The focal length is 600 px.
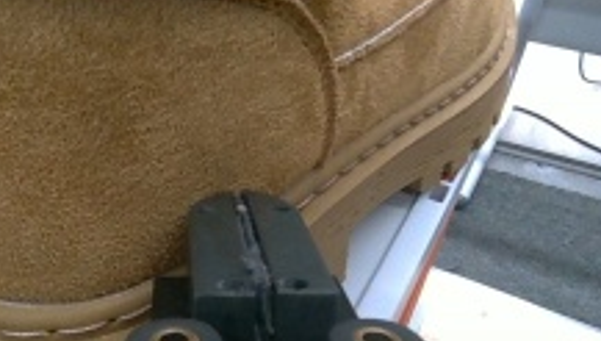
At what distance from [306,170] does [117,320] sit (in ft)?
0.19

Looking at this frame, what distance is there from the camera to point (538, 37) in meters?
1.59

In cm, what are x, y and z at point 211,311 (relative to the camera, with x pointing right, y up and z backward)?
(-1.1, -1.8, -7.6)

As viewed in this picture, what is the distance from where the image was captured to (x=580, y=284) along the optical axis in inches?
52.11

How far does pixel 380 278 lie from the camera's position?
6.91 inches

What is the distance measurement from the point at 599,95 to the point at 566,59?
201mm

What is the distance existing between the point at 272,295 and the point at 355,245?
108 millimetres

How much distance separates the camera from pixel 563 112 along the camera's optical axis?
6.019ft

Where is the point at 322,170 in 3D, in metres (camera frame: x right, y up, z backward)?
(0.004, 0.000, -0.148)

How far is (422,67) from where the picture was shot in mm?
172

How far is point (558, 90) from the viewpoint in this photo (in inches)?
75.61

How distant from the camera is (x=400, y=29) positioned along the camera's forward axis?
157mm

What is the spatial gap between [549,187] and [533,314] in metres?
1.25

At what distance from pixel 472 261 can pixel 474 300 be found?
0.97 metres

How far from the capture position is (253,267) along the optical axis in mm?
83

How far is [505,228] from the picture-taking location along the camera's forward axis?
1429mm

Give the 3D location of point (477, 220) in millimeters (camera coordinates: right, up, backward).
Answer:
(385, -115, -1441)

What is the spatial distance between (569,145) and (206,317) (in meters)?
1.78
